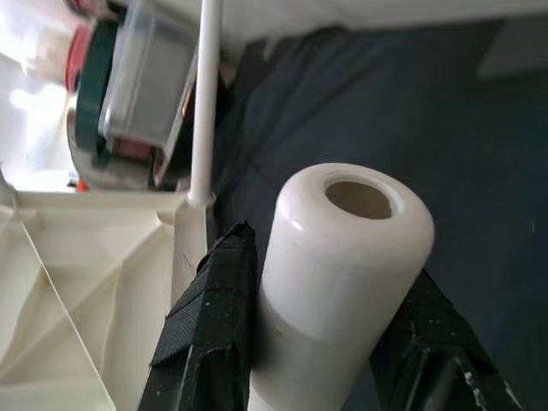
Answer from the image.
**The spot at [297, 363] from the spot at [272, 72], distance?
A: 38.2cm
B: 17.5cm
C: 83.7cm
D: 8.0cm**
A: 38.2cm

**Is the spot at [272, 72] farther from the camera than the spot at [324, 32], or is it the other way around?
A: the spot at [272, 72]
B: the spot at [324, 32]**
A: the spot at [272, 72]

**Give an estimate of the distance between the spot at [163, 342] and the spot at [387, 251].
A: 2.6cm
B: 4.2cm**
B: 4.2cm

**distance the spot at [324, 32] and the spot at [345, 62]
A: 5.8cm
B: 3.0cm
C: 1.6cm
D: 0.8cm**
A: 5.8cm

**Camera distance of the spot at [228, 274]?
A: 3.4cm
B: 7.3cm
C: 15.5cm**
B: 7.3cm

